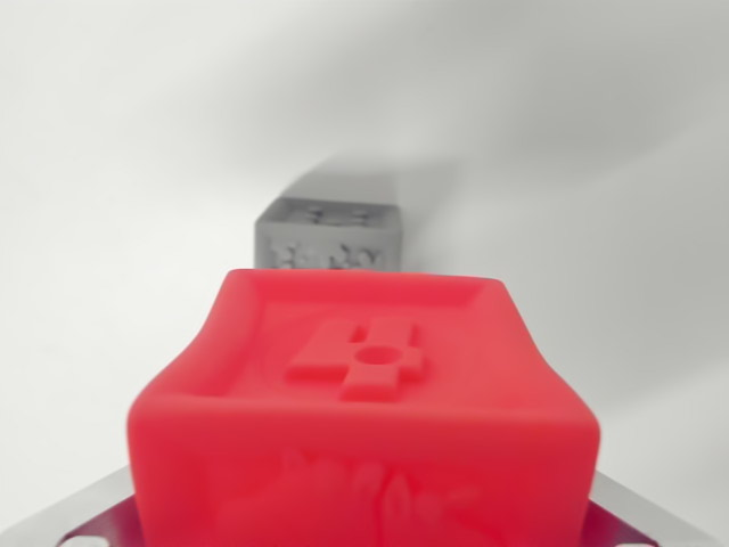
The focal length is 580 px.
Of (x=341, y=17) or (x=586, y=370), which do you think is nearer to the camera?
(x=341, y=17)

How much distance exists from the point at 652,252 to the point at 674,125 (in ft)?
0.18

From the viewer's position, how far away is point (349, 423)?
70 millimetres

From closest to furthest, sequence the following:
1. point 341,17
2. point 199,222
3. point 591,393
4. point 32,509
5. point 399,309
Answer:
point 399,309
point 341,17
point 199,222
point 591,393
point 32,509

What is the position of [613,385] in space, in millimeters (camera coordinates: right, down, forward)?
(117, 54, 285)

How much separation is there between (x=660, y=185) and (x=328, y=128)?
0.484ft

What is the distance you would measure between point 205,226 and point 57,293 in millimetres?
80

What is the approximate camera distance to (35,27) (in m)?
0.24

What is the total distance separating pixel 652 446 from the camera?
295 mm

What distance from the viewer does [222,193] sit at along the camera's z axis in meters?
0.26

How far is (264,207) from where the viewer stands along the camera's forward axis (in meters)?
0.26

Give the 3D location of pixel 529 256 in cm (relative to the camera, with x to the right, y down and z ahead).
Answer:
(7.1, -0.9, 26.6)

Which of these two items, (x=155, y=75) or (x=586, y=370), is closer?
(x=155, y=75)

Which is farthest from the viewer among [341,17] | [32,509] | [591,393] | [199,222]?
[32,509]

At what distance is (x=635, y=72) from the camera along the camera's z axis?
24.2 centimetres

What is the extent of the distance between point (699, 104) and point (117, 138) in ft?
0.82

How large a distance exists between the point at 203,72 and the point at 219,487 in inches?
8.31

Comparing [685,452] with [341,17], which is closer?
[341,17]

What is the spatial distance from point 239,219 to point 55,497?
0.610ft

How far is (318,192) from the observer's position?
0.849 feet

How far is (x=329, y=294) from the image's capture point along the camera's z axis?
10.5 cm

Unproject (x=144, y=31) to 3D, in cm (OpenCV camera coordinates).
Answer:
(-9.5, -10.1, 24.0)

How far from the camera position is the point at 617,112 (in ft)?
0.81
